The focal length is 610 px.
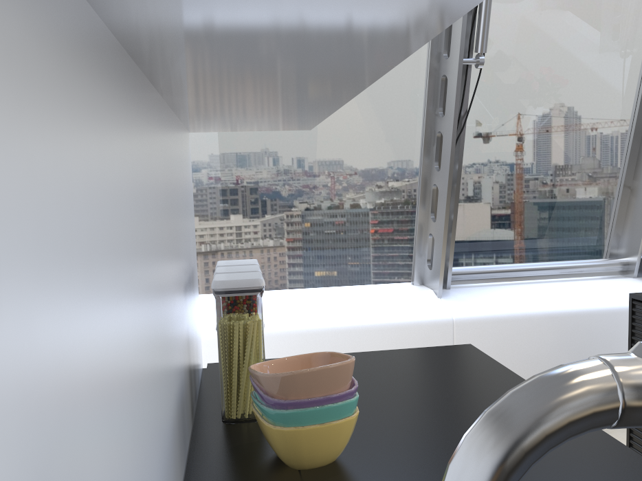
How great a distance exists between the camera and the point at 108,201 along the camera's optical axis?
554 millimetres

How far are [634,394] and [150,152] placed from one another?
724 mm

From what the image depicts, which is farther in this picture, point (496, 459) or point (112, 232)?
point (112, 232)

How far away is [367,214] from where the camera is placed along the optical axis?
3537mm

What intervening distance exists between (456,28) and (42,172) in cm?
293

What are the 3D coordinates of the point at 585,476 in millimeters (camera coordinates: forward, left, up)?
(1022, -447, -399)

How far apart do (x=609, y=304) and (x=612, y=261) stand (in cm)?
44

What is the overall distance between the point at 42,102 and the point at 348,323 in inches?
113

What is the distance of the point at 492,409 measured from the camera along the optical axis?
28cm

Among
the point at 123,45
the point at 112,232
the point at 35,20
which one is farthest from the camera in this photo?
the point at 123,45

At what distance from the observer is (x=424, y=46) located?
324 cm

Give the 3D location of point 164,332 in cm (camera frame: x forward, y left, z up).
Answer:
(92, 24, -14)

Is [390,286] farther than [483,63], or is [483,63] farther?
[390,286]

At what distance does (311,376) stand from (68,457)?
0.66 metres

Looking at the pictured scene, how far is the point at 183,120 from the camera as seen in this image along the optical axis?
1408 mm

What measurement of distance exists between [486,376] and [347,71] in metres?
1.00

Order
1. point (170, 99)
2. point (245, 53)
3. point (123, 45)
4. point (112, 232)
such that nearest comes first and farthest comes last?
point (112, 232) → point (123, 45) → point (245, 53) → point (170, 99)

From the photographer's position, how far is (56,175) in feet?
1.30

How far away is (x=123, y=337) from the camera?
23.3 inches

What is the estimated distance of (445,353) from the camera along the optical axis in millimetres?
1787

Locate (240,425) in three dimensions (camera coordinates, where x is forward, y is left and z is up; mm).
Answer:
(1297, 171, -396)

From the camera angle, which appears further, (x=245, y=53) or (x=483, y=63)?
(x=483, y=63)

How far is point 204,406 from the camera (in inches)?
55.9
